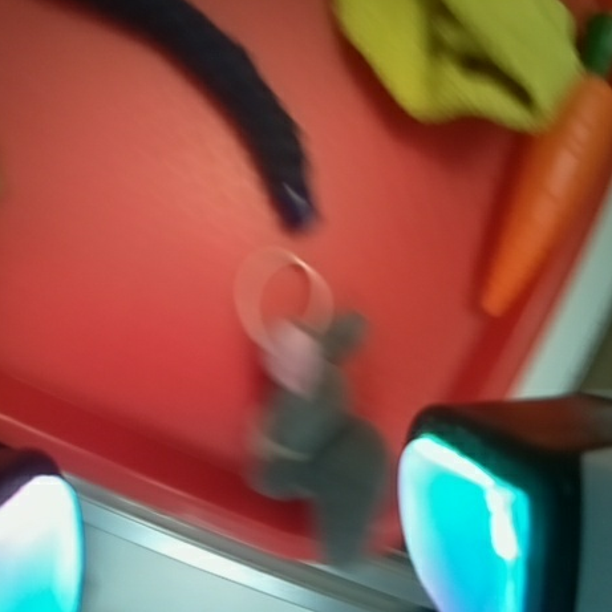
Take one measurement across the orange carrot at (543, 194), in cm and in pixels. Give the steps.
Physical size: about 2.8 cm
Endpoints: (518, 181), (578, 212)
Size in pixels = sqrt((578 - 518)^2 + (212 - 181)^2) = 68 px
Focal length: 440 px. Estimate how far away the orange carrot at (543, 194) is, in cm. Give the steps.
Distance from the camera = focal length * physical size / size in pixels = 440 * 2.8 / 68 = 18.1 cm
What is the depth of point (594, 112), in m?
0.161
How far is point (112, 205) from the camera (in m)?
0.172
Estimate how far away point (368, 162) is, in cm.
17.9
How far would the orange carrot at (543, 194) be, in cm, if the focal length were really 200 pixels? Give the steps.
Distance from the camera = focal length * physical size / size in pixels = 200 * 2.8 / 68 = 8.2 cm
